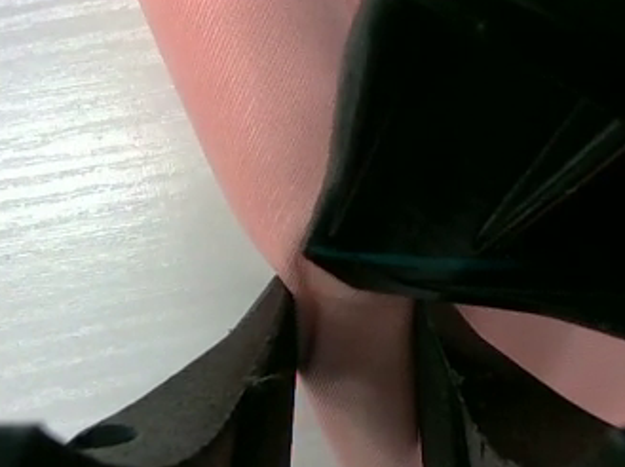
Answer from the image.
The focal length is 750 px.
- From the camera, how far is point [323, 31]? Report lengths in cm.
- It's about 12.8 centimetres away.
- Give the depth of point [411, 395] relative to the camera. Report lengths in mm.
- Somewhere near 145 millimetres.
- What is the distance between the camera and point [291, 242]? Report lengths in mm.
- Depth: 133 millimetres.
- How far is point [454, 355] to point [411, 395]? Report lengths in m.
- Roughly 0.045 metres in a straight line.
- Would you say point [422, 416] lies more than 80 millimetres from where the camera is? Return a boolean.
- true
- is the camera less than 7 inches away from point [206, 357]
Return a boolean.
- true
